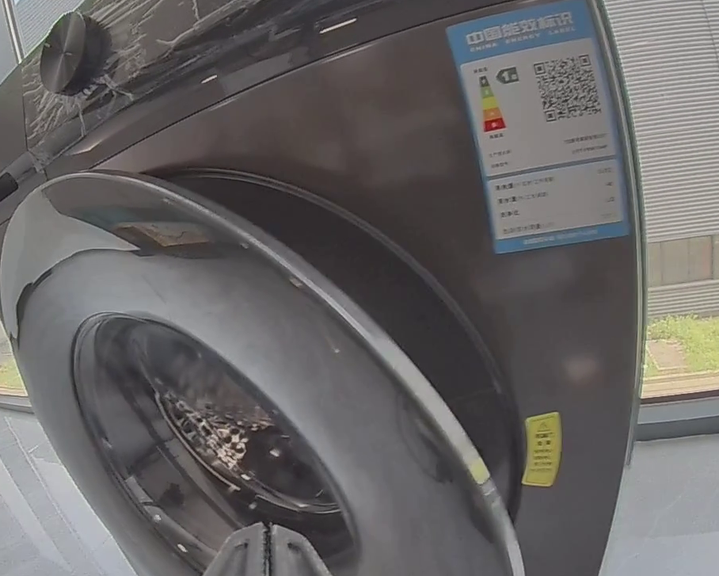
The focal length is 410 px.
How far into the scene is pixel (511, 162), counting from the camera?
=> 7.4 inches
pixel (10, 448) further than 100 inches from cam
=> no
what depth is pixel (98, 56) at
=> 8.3 inches
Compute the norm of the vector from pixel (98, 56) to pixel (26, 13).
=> 53.2 inches
